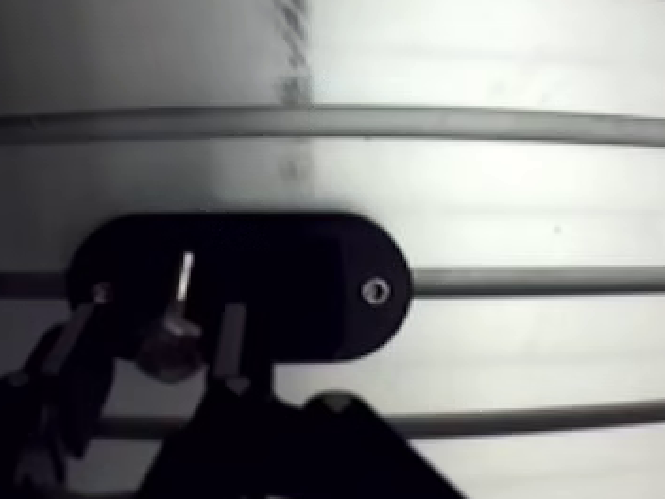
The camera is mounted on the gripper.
The image puts the surface at (388, 99) at a depth of 0.21 m.
The image puts the surface at (33, 70) at a depth of 0.20 m.
The image puts the surface at (2, 116) at a depth of 0.21 m.
The image puts the surface at (488, 101) at a depth of 0.22 m.
